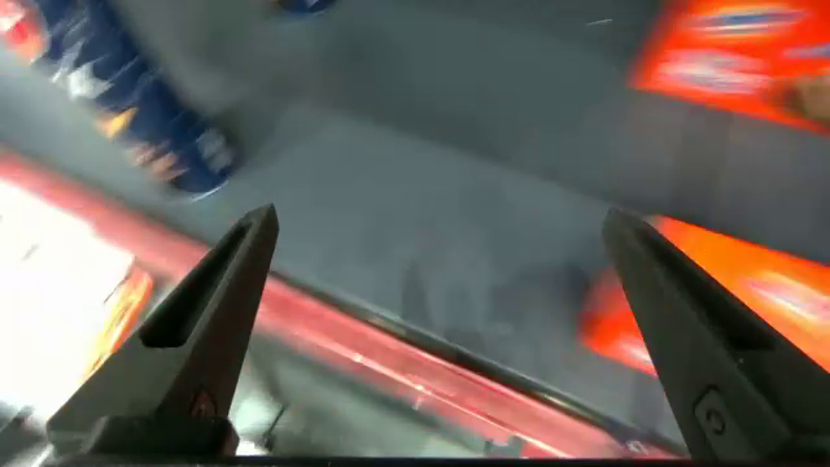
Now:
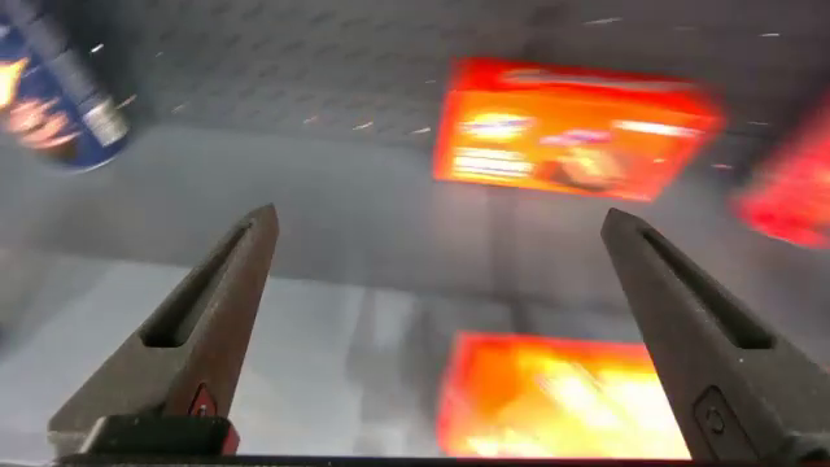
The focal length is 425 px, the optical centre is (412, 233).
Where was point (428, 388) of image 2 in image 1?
[581, 291]
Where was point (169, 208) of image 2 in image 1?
[356, 67]
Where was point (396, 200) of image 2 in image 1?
[582, 99]
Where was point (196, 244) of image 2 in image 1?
[376, 105]
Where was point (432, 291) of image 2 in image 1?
[604, 199]
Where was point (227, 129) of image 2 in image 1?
out of view
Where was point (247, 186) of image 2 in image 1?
[430, 58]
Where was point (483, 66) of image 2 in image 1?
out of view
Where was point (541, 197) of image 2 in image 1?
[762, 127]
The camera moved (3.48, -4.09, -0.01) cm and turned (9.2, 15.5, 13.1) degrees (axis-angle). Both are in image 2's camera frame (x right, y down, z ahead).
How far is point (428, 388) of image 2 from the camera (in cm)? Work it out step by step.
In image 1: (581, 291)
Lens distortion: small
With the camera's turn undone = (581, 291) rotated by (-9.2, -15.5, -13.1) degrees = (477, 330)
Disparity in y = 330 - 388 = -58 px
Pixels from centre = 330 - 233 = 97 px
Depth = (focal length * move down - pixels from centre * move ahead) / disparity = (425 * (-4.09) - 97 * (-0.01)) / (-58) = (-1738.25 - (-0.97)) / (-58) = -1737.28 / (-58) = 30.0 cm
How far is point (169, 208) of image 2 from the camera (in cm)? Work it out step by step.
In image 1: (356, 67)
Lens distortion: small
With the camera's turn undone = (356, 67) rotated by (-9.2, -15.5, -13.1) degrees = (207, 162)
Disparity in y = 162 - 208 = -46 px
Pixels from centre = 162 - 233 = -71 px
Depth = (focal length * move down - pixels from centre * move ahead) / disparity = (425 * (-4.09) - (-71) * (-0.01)) / (-46) = (-1738.25 - 0.71) / (-46) = -1738.96 / (-46) = 37.8 cm
